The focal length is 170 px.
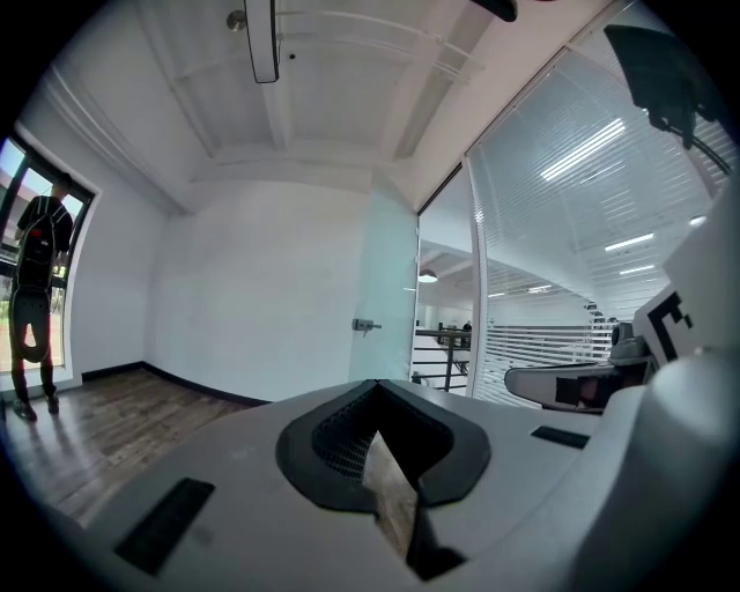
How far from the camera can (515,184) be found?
66.2 centimetres

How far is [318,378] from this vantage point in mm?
1579

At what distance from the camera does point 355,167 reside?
200.5 centimetres

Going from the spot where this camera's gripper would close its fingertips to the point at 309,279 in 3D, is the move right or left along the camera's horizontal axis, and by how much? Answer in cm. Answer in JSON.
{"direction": "left", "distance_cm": 63.3}

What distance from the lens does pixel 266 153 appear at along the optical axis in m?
1.764

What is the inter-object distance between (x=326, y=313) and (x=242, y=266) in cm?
100.1

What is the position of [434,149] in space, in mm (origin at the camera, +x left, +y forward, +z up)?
(-684, 1549, 1625)

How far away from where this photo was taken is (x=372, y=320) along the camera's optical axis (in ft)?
3.864

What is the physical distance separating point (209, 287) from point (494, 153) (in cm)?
263.2

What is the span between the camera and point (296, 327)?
1.589 metres

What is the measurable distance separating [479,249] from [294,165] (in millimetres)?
2317

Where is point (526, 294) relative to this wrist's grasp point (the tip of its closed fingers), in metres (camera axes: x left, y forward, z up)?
(-0.669, 0.513, 0.060)

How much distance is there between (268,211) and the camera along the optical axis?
1633mm

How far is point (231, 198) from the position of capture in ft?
5.059

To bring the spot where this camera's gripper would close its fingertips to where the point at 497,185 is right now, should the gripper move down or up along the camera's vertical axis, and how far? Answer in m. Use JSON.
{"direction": "up", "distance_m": 0.690}

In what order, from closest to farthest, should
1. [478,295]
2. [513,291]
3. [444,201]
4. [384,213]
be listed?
[513,291]
[478,295]
[384,213]
[444,201]

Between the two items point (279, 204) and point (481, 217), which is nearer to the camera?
point (481, 217)

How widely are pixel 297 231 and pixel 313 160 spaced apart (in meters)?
1.131

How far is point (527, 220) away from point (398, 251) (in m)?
1.012

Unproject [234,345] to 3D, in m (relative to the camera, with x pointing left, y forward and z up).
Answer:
(1.358, 1.423, -0.486)

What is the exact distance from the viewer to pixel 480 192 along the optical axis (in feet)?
3.031

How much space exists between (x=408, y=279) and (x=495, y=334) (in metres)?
1.002

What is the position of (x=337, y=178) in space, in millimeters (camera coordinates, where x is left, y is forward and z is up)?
(435, 1892, 1442)

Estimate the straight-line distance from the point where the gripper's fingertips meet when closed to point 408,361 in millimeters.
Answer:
1674

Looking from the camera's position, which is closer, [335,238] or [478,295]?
[478,295]

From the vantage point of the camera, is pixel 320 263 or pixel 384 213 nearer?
pixel 384 213

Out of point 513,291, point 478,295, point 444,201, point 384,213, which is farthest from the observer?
point 444,201
